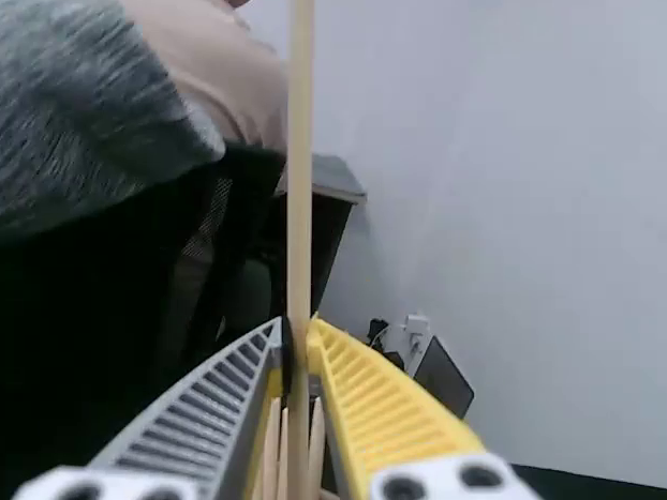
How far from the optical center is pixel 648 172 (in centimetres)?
83.5

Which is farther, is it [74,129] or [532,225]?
[532,225]

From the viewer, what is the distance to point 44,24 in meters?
0.25

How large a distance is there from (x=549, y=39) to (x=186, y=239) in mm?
1009

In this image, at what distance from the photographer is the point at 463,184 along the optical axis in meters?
1.35

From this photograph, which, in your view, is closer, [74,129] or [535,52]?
[74,129]

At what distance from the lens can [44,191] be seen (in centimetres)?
29.0

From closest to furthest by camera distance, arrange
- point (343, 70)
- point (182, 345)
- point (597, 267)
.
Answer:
point (182, 345) → point (597, 267) → point (343, 70)

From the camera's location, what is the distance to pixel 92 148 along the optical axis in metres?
0.30

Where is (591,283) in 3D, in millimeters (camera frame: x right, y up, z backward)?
(469, -60, -905)

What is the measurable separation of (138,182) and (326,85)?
1254 millimetres

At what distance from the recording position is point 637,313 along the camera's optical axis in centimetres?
81.2

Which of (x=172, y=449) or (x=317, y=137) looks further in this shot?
(x=317, y=137)

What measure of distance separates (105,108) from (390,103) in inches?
51.01

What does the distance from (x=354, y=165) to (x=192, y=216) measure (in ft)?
3.63

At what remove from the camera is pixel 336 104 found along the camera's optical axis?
151.5 centimetres

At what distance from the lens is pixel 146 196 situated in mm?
442

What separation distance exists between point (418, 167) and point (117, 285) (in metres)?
1.16

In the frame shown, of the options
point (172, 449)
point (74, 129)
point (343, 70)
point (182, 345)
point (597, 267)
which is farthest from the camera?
point (343, 70)

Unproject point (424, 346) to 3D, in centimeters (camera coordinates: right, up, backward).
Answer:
(25.9, -27.6, -141.0)

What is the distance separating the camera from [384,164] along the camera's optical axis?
153.0 cm

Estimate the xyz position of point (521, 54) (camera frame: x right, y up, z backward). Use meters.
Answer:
(0.461, 0.482, -1.205)

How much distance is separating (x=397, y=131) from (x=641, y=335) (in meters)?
0.91
